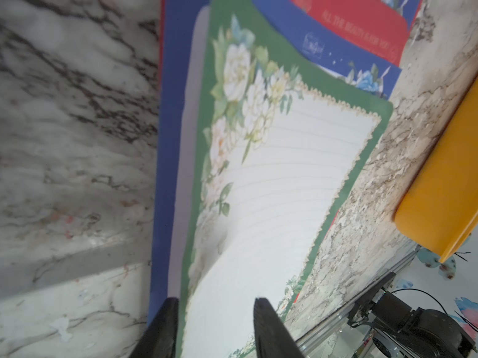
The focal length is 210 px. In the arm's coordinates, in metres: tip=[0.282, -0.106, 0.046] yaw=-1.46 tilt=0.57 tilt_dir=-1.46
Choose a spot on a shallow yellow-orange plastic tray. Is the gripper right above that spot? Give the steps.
Shallow yellow-orange plastic tray: pixel (460, 181)
Going straight down, the gripper lands at: (190, 269)
Error right in the picture ≈ 0.351 m
Error up in the picture ≈ -0.021 m (measured parallel to the ground, though from here the point appears above the landing spot)
Picture right, in the arm's axes = (cos(yaw), sin(yaw)) = (cos(-1.46), sin(-1.46)) = (0.111, -0.994)
Picture up, in the arm's axes = (-sin(yaw), cos(yaw)) = (0.994, 0.111)
Move = error right * picture right + error up * picture up = 0.351 * (0.111, -0.994) + (-0.021) * (0.994, 0.111) = (0.018, -0.351) m
Target = tip + move = (0.282, -0.106) + (0.018, -0.351) = (0.300, -0.457) m
Distance to move = sqrt(0.018^2 + (-0.351)^2) = 0.351 m
Lined up (within 0.02 m)? 0.351 >= 0.02, so no
